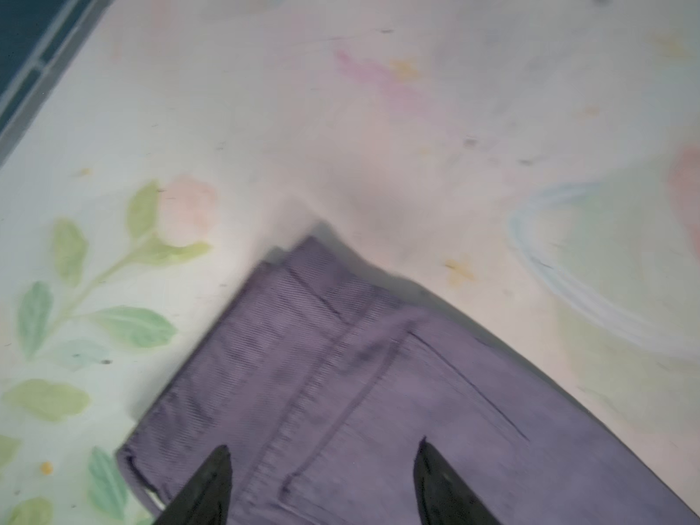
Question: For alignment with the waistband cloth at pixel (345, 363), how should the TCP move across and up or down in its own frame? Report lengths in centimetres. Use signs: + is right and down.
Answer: 1.6, 5.4

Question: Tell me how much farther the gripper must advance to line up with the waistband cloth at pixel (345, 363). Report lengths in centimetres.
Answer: 9.7

